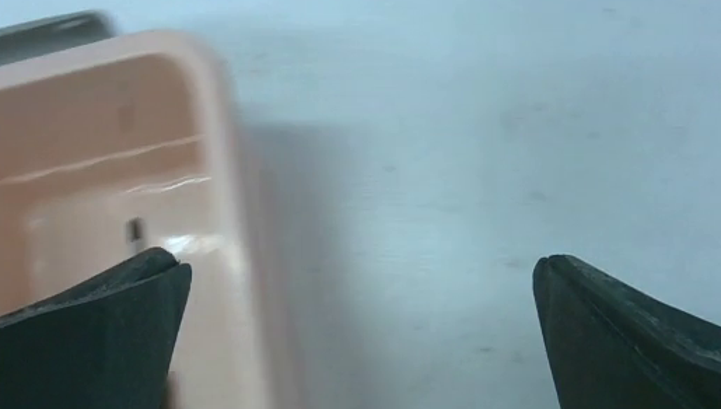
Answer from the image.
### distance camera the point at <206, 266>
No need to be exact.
38 centimetres

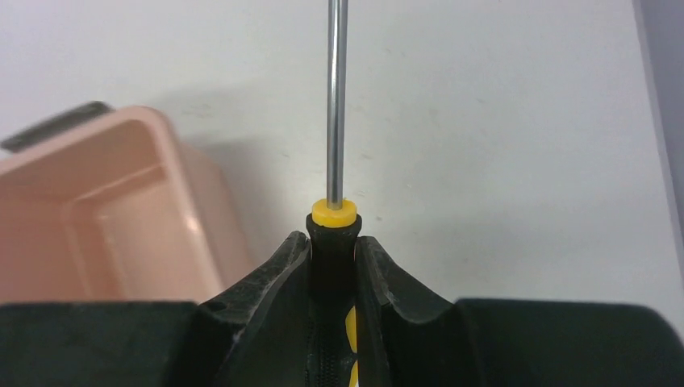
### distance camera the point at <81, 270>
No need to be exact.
39 centimetres

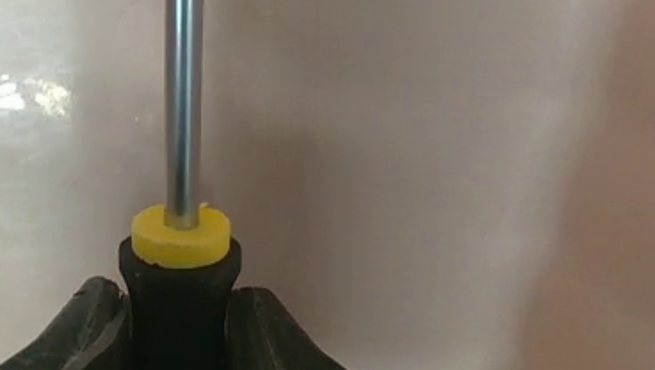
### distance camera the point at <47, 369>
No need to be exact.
9 centimetres

